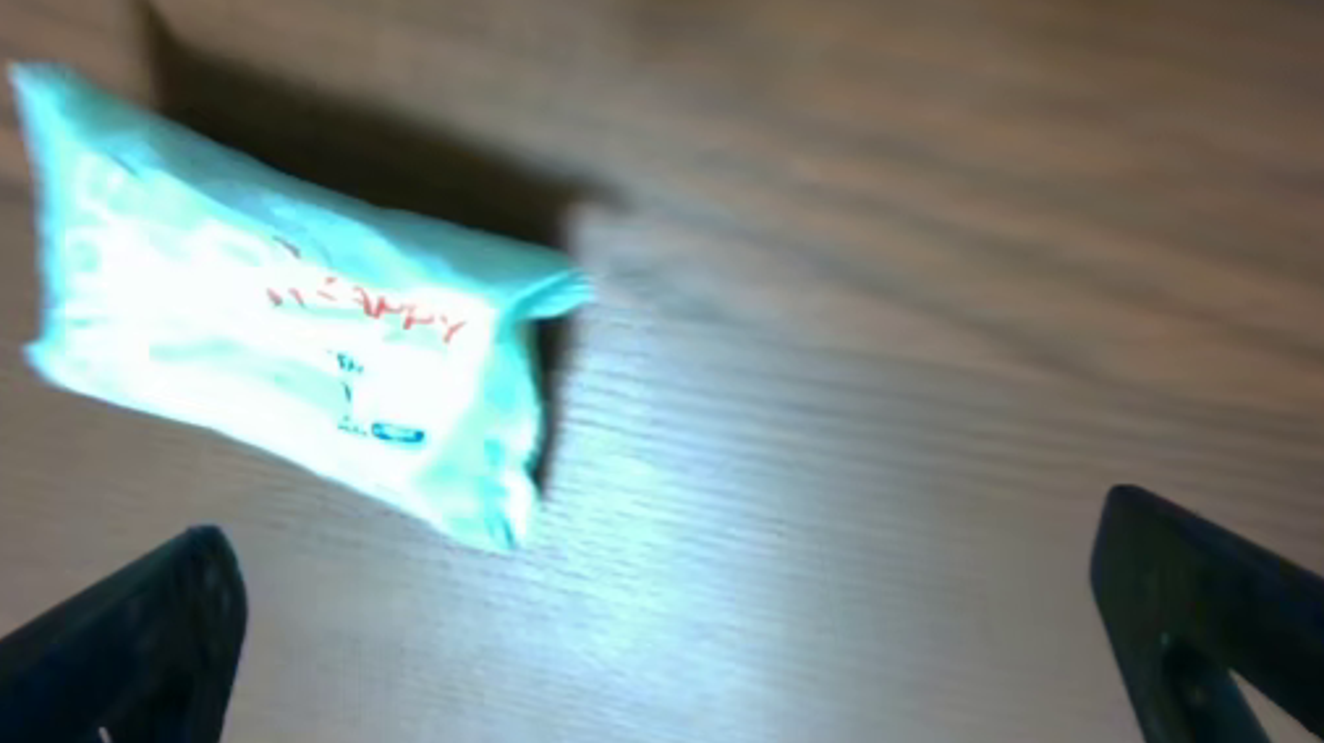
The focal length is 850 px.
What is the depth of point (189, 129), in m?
0.190
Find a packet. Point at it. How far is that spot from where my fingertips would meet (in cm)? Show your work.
Where the fingertips would meet: pixel (641, 585), depth ≈ 9.5 cm
Packet: pixel (286, 330), depth ≈ 17.0 cm
Forward = object depth - fingertip depth = 17.0 - 9.5 = 7.5 cm
Right of the fingertips ≈ -7.2 cm
Down from the fingertips ≈ -2.3 cm
Distance = √(forward² + right² + down²) = √(7.5² + (-7.2)² + (-2.3)²) = 10.6 cm
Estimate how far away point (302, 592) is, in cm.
22.7
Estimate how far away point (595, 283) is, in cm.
18.9
